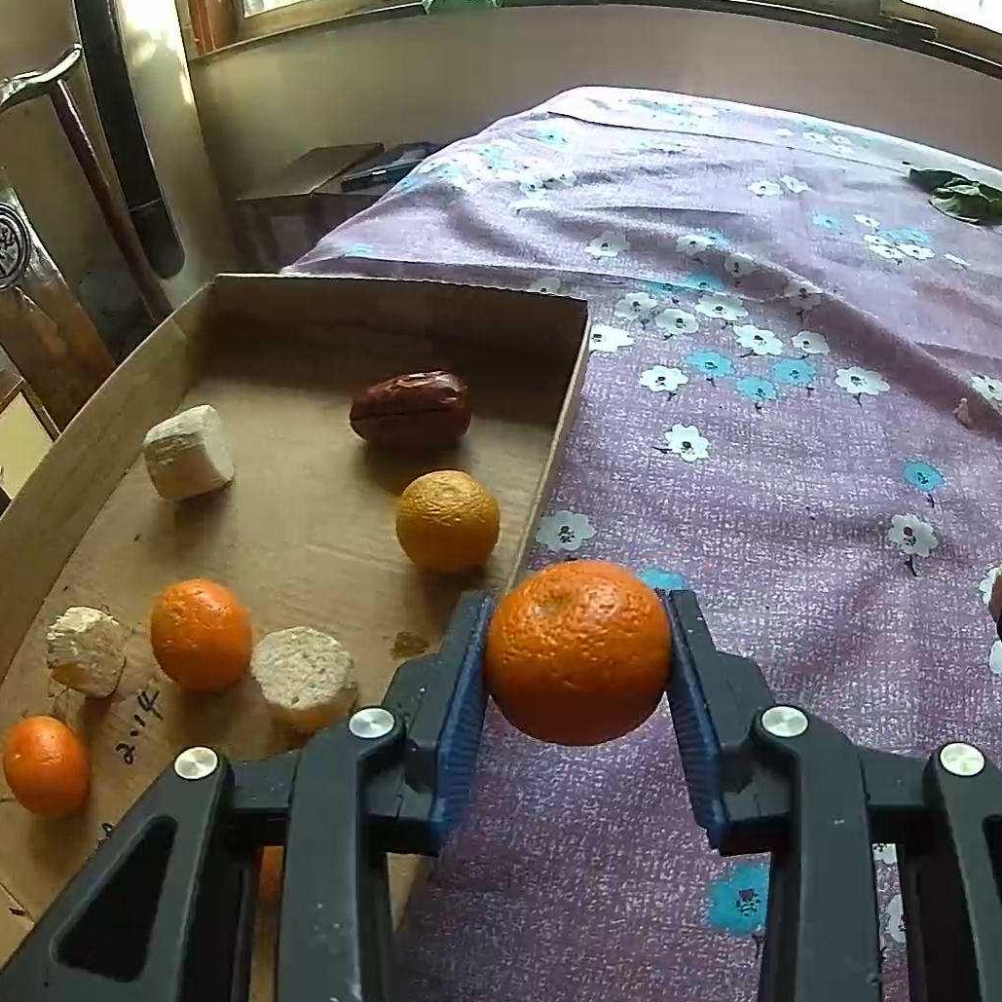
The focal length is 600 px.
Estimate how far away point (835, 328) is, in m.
0.290
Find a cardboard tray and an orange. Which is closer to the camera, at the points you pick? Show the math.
Cardboard tray: at (300, 535), depth ≈ 20.1 cm
Orange: at (576, 662), depth ≈ 9.7 cm
Depths: 9.7 < 20.1
Closer to the camera: orange
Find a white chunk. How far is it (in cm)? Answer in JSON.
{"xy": [187, 451], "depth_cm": 18.9}
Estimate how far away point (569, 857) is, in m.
0.136
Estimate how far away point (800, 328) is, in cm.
29.9
